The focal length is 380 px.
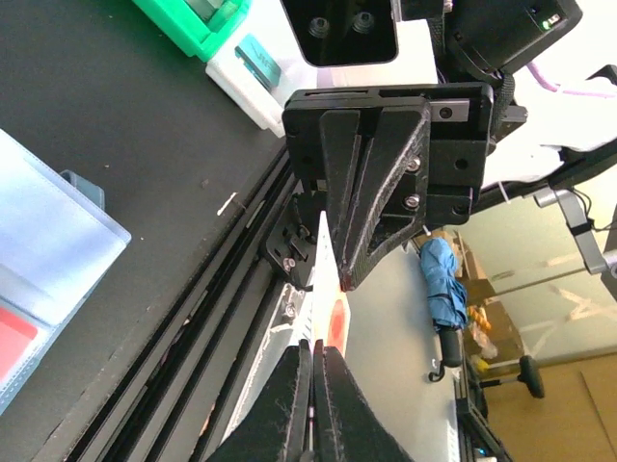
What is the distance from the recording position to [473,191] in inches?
7.64

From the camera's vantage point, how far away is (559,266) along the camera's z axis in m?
2.930

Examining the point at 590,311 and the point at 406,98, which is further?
the point at 590,311

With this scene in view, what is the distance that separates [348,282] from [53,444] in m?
0.182

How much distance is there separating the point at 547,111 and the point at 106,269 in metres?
0.371

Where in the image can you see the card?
[334, 306]

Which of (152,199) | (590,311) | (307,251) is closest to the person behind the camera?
(152,199)

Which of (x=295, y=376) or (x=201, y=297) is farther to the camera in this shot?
(x=201, y=297)

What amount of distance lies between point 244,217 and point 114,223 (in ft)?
0.534

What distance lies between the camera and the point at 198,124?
38.9 cm

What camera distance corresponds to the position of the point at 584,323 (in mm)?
2906

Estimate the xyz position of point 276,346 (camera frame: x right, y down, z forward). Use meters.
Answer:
(-0.031, 0.105, 0.349)

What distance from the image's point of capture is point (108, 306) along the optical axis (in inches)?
9.60

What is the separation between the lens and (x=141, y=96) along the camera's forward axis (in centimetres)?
33.8

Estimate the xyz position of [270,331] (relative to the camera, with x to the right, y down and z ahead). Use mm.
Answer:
(-36, 91, 352)

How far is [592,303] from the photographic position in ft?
9.399

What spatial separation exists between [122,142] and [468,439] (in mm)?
711

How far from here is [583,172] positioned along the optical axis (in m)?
0.457
